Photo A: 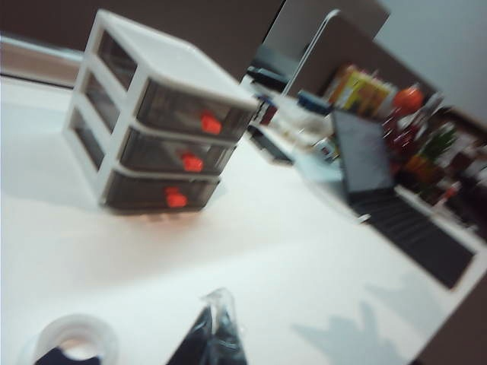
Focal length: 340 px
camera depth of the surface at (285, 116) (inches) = 37.2
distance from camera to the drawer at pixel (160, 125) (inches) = 12.9
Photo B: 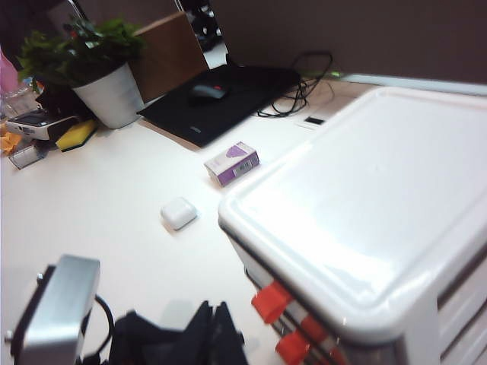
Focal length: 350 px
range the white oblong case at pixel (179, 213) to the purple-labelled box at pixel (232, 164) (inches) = 4.3
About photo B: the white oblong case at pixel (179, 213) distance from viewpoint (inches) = 19.0
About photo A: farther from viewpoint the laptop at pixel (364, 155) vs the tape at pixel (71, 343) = laptop
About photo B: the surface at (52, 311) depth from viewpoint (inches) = 6.3
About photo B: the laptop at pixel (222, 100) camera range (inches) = 29.8
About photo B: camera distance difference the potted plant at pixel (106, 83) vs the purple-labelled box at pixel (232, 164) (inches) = 12.9
